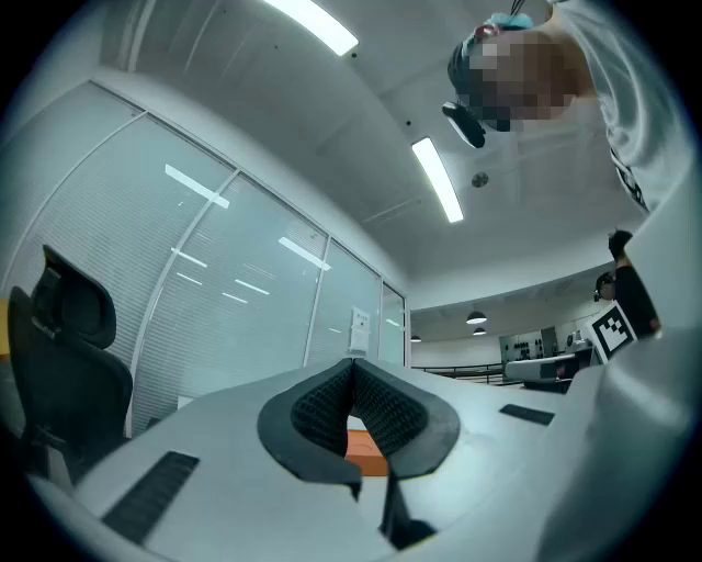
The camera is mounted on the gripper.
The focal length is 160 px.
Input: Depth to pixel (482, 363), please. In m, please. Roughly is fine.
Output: 5.7
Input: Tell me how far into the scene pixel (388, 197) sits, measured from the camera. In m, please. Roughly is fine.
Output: 2.8
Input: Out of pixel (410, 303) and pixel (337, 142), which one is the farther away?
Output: pixel (410, 303)
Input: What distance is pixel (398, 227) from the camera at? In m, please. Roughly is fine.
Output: 3.4
